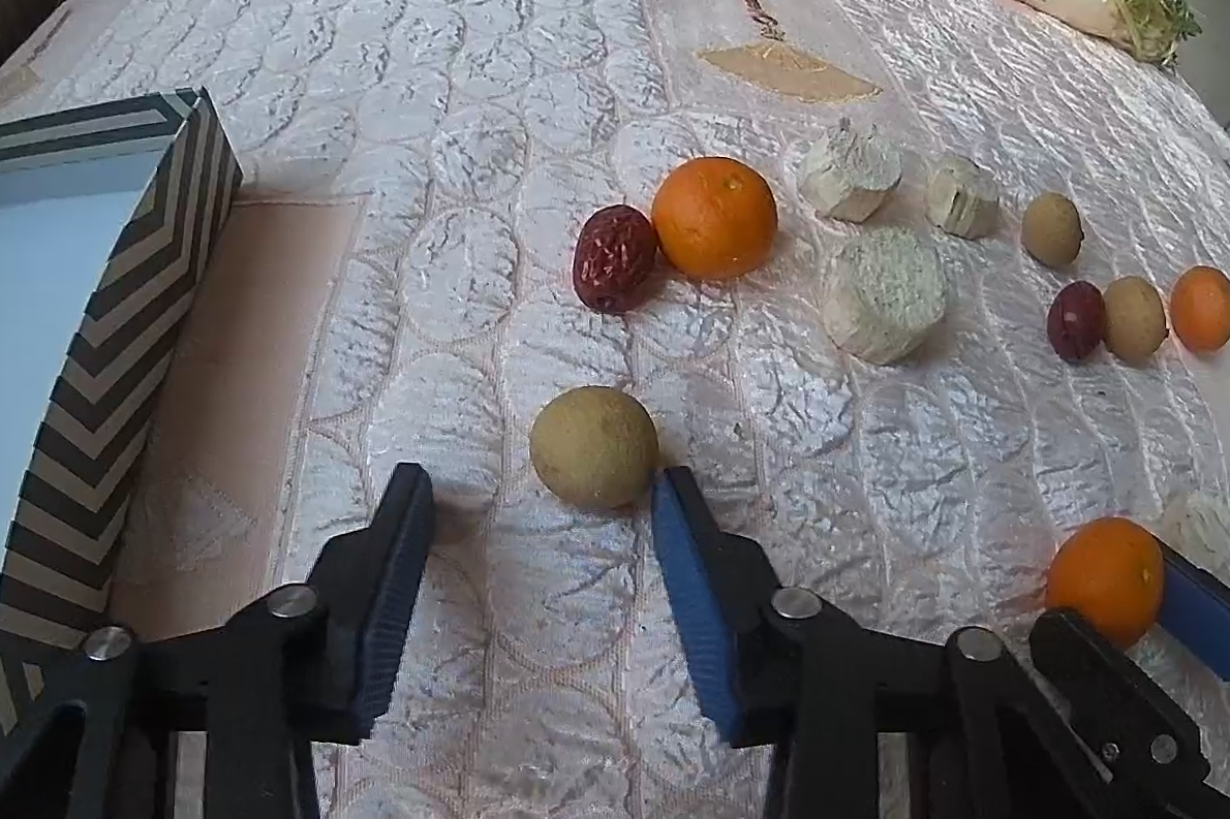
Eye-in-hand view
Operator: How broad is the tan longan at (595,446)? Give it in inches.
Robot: ~1.0 inches
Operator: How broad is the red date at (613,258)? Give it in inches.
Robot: ~0.8 inches
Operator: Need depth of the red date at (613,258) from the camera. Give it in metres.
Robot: ~0.147 metres
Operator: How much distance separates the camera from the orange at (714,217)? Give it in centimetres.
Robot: ~14.5 centimetres
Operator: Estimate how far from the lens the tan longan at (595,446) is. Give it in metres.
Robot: ~0.115 metres
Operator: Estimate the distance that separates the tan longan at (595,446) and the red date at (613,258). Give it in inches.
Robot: ~2.0 inches
